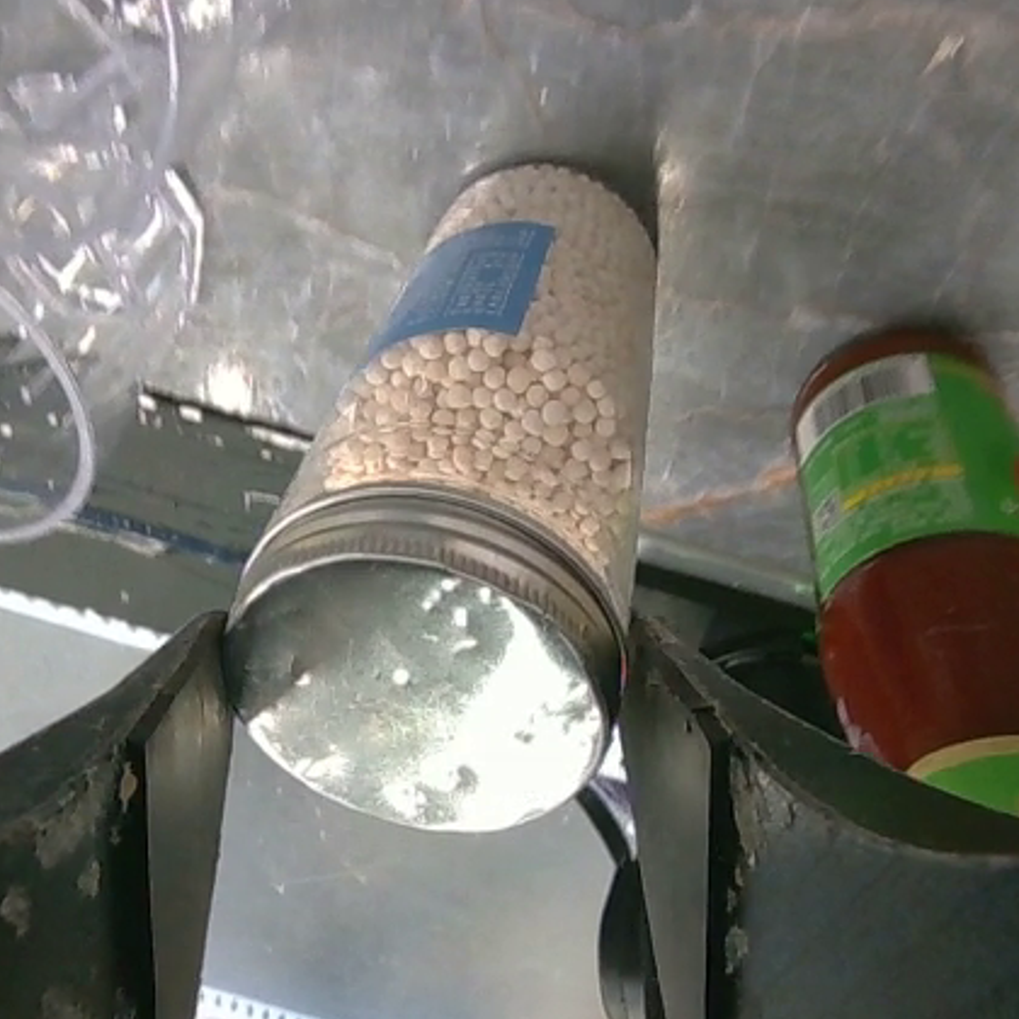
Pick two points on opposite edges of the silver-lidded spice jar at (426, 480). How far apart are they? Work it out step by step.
Actual size ≈ 5.3 cm
Endpoints: (309, 451), (636, 533)
Size in pixels = √((636 − 309)² + (533 − 451)²) = 337 px
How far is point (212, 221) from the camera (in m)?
0.261
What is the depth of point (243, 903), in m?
0.531
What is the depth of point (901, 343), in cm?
23.9
